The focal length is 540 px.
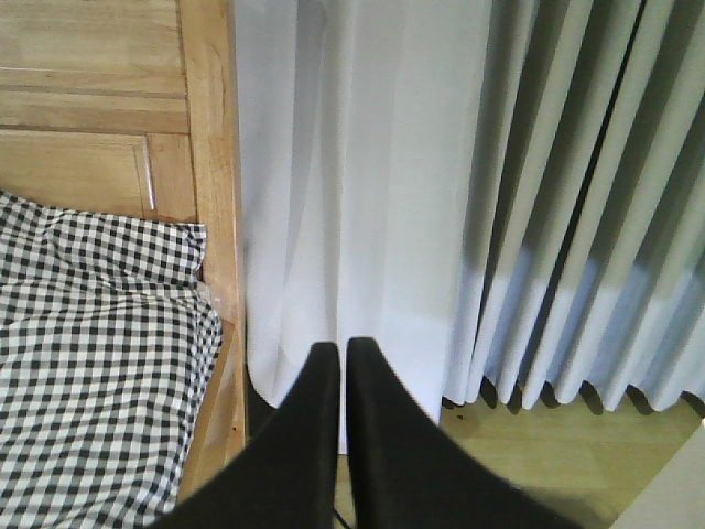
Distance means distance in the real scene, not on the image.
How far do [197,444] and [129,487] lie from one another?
18.3 centimetres

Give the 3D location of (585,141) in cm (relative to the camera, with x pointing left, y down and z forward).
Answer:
(-45.2, -18.6, 101.9)

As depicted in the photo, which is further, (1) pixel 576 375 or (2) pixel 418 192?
(1) pixel 576 375

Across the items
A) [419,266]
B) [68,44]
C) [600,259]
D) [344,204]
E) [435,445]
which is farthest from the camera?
[600,259]

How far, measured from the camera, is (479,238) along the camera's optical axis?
110.8cm

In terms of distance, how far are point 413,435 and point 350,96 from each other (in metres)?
0.811

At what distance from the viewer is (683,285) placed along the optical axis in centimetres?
123.6

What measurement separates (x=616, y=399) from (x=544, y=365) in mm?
229

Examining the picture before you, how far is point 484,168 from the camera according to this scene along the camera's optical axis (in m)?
1.044

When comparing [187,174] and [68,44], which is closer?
[68,44]

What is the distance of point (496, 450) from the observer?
1.280m

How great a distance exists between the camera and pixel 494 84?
0.971m

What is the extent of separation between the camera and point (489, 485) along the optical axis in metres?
0.071

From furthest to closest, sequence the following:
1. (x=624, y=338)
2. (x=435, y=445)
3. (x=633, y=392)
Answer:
(x=633, y=392)
(x=624, y=338)
(x=435, y=445)

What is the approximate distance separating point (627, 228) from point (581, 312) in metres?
0.234

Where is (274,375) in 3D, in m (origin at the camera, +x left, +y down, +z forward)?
(0.128, 0.257, 1.051)

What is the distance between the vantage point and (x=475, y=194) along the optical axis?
107.0 cm

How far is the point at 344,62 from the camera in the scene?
82.4 centimetres

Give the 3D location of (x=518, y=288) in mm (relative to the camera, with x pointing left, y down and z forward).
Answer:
(-396, 104, 1224)

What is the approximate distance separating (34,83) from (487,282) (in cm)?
91.0

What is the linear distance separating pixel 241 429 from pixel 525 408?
2.253ft

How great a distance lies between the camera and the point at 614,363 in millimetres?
1328

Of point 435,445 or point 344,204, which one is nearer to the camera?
point 435,445
